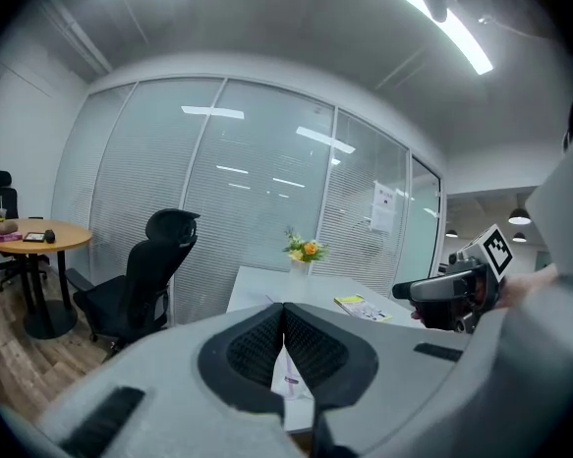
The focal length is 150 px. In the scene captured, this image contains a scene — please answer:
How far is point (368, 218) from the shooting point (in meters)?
1.330

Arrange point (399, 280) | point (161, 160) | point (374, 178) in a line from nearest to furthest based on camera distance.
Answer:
point (161, 160) → point (374, 178) → point (399, 280)

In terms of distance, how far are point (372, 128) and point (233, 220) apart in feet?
5.755

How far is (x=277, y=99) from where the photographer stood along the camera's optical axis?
1114mm

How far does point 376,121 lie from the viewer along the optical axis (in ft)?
4.529

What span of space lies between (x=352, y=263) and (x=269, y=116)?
151.8 centimetres

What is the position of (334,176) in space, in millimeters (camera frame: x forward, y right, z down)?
(1236, 424, -463)

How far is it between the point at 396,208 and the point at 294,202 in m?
1.191

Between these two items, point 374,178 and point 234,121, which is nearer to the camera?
point 234,121

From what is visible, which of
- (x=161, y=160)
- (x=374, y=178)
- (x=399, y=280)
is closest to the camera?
(x=161, y=160)

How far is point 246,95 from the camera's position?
3.453ft

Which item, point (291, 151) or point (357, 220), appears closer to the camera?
point (291, 151)

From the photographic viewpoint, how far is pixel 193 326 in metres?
0.063

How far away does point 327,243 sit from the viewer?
1.236 m

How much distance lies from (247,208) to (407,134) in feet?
7.591

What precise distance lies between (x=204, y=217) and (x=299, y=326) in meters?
1.145

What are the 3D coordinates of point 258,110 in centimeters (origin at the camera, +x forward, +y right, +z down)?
(108.3, -23.3, -103.7)

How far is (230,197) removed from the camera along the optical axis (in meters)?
1.066

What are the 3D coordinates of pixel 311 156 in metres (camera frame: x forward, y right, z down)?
(1.189, 0.212, -0.618)

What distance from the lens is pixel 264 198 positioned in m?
1.120

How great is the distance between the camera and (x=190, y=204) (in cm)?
100.1

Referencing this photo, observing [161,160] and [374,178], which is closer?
[161,160]

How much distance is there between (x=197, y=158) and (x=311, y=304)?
1.279 meters
